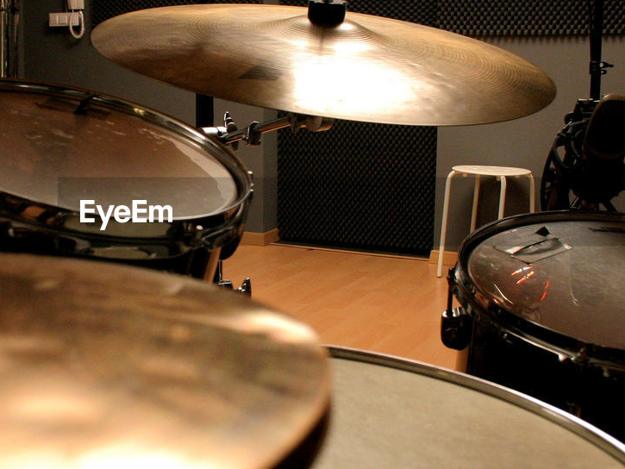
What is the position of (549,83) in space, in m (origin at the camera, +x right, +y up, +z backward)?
(0.37, 0.24, -1.25)

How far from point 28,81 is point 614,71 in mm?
3602

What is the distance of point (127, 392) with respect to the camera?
248 millimetres

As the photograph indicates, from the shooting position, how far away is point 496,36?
429 cm

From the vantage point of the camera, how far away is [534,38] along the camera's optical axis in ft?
13.8

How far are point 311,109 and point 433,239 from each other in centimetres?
364

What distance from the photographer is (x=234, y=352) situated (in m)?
0.28

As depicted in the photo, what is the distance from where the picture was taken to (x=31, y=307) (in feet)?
1.04

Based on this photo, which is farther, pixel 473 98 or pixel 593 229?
pixel 593 229

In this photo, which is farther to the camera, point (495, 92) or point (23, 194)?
point (495, 92)

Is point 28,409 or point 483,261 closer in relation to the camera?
point 28,409

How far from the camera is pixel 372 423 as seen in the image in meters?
0.78

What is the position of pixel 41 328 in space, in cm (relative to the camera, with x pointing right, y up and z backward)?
(-11, -4, -29)

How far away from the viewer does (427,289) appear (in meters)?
3.93

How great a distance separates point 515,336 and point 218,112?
4178 millimetres

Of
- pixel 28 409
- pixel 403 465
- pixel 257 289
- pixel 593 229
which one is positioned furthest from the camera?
pixel 257 289

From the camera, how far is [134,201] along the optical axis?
2.98ft

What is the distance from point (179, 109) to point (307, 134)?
0.87 meters

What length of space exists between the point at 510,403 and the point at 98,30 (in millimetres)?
867

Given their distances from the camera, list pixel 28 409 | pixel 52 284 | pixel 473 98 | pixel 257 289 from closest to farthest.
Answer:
1. pixel 28 409
2. pixel 52 284
3. pixel 473 98
4. pixel 257 289

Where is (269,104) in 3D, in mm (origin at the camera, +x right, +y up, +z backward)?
(-58, 175, -1030)

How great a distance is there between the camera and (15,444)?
0.70ft

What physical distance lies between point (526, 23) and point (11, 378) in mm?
4316
